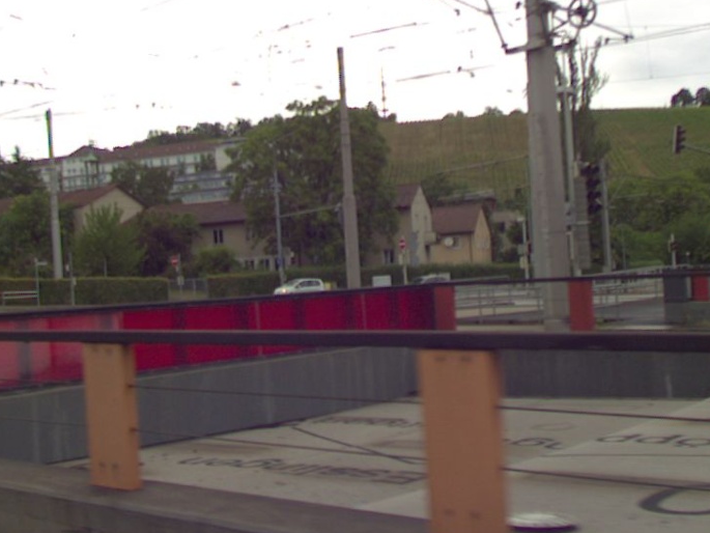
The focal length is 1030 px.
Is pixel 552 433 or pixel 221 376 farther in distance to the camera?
pixel 221 376

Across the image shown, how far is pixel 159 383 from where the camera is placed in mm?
10558

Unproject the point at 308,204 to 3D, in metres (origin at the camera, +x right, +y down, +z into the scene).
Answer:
(-3.64, -4.63, 79.03)

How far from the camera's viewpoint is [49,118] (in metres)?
66.6

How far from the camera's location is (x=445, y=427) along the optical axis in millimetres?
9935

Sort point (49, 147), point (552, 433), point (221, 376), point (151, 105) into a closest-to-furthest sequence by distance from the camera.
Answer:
point (552, 433) < point (221, 376) < point (151, 105) < point (49, 147)

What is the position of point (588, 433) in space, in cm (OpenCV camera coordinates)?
(205, 143, 920)

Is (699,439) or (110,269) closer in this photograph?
(699,439)

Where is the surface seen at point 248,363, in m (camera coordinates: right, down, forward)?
(-1.21, 1.07, 11.63)

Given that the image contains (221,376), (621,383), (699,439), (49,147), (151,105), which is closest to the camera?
(699,439)

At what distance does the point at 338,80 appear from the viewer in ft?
108

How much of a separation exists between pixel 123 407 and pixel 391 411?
3083 mm

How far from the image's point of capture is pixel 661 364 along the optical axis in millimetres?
12372

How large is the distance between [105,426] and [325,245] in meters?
68.6

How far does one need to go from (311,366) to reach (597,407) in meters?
3.40

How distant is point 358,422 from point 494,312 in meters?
7.53

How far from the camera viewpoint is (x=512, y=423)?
10051mm

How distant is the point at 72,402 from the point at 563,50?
1185cm

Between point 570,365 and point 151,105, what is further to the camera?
point 151,105

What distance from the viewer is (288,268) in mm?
75212

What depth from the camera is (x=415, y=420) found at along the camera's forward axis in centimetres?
1073

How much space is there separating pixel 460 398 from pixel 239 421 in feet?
9.44

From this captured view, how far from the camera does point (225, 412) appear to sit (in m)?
11.3
